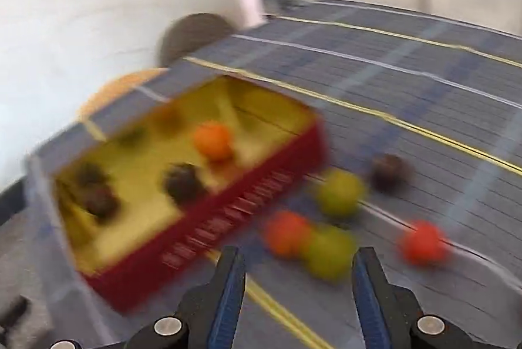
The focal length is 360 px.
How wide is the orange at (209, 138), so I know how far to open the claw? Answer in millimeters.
39mm.
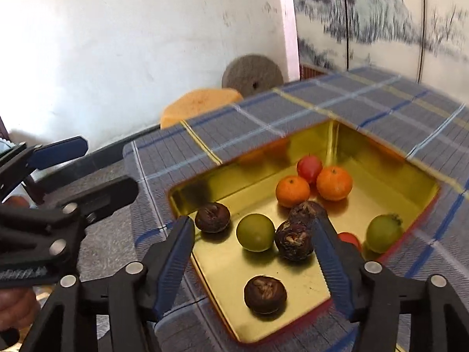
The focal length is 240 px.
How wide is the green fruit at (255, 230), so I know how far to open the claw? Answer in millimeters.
35mm.
